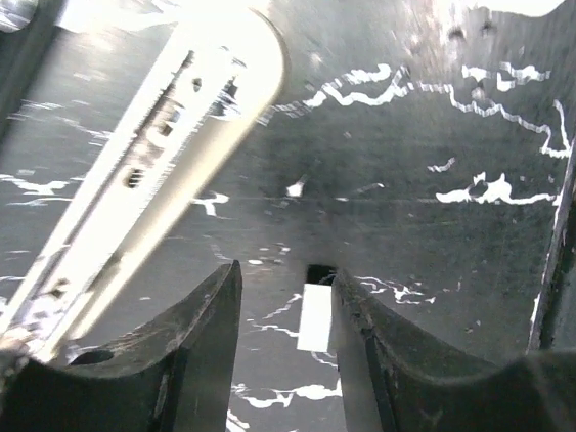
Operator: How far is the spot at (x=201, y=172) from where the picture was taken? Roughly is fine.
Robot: Around 0.17 metres.
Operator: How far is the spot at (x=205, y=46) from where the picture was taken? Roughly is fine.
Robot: Around 0.14 metres.
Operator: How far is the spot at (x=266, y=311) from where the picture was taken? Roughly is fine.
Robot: Around 0.19 metres.
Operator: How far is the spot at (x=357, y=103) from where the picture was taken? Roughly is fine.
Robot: Around 0.15 metres.
